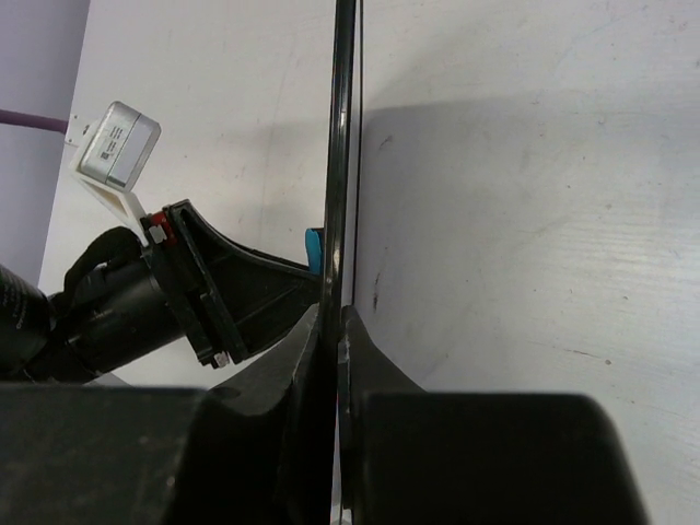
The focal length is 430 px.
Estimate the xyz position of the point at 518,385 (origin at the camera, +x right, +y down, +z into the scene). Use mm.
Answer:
(98, 67, 247)

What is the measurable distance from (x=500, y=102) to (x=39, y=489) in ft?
0.965

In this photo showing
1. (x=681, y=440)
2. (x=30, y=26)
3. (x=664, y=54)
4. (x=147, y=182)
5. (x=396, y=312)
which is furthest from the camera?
(x=30, y=26)

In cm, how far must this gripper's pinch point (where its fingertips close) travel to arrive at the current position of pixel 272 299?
12.9

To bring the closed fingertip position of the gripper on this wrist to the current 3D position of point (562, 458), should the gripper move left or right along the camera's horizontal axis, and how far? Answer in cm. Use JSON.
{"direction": "right", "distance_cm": 2.2}

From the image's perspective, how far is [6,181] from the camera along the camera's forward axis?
65.2 centimetres

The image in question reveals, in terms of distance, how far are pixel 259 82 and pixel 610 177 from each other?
0.318 m

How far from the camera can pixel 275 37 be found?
0.404 metres

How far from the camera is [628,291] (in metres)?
0.221

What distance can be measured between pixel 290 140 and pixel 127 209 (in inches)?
7.27

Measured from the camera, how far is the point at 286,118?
38.3 centimetres

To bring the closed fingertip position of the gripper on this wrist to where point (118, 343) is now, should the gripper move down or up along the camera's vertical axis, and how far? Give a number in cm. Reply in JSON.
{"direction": "down", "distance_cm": 2.6}

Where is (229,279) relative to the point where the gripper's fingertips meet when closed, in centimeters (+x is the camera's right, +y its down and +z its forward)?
(-6.7, -1.0, 10.8)

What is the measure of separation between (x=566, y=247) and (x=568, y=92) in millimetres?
92

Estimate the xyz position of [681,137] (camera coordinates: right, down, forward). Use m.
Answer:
(0.168, -0.067, 0.214)

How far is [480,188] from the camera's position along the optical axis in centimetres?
27.2

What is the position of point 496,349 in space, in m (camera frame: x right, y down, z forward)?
(0.087, 0.048, 0.257)

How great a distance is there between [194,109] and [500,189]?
0.357m

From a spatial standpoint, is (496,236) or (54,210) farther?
(54,210)

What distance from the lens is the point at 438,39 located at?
0.302m

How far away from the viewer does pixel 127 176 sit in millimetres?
223

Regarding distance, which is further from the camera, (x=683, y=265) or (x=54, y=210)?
(x=54, y=210)

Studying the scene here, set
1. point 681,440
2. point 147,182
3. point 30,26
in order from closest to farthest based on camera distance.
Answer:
1. point 681,440
2. point 147,182
3. point 30,26

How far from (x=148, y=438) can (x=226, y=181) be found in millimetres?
415

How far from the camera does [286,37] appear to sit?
0.395 metres

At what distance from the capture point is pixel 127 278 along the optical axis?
0.243 metres

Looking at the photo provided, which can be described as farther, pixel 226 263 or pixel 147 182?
pixel 147 182
